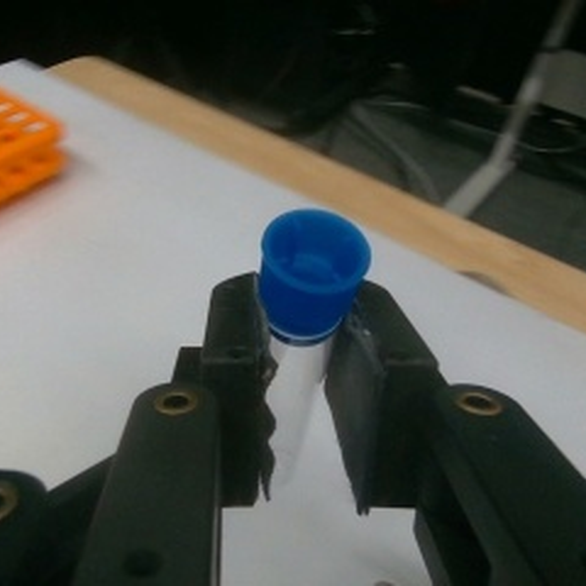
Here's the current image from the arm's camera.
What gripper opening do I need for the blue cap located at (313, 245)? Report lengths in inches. 0.6 in
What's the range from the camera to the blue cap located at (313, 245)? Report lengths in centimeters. 8.5 cm
